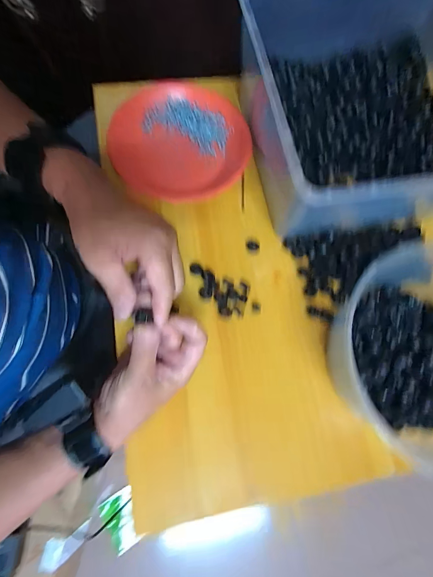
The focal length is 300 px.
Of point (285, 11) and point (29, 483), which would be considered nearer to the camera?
point (29, 483)

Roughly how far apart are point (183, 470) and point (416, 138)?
529mm

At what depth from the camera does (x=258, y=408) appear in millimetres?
366

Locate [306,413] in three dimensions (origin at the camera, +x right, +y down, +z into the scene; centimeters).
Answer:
(10.8, 14.9, 35.8)

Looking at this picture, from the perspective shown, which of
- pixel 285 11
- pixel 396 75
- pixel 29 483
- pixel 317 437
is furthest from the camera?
pixel 396 75

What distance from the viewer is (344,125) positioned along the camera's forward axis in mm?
446

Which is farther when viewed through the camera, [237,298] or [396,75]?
[396,75]

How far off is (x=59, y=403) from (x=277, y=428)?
0.241 meters

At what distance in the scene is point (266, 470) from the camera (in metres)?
0.331

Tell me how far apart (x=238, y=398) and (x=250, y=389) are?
0.061 ft

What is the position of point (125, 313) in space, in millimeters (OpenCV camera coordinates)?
(-82, 23, 270)

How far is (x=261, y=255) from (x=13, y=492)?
374 millimetres

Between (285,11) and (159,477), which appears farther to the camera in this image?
(285,11)

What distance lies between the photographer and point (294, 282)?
0.402 m

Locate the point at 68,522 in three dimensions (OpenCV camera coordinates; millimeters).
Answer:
(-258, 409, 521)

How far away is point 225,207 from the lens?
0.410 meters

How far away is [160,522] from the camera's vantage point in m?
0.304

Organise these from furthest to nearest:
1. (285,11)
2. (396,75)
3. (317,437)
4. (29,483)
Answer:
(396,75)
(285,11)
(317,437)
(29,483)

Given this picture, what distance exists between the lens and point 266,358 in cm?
38.2

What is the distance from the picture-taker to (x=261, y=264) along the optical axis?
410mm

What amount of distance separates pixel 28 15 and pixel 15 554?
0.877 m

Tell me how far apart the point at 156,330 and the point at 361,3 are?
1.570ft

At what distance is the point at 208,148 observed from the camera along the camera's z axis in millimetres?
441
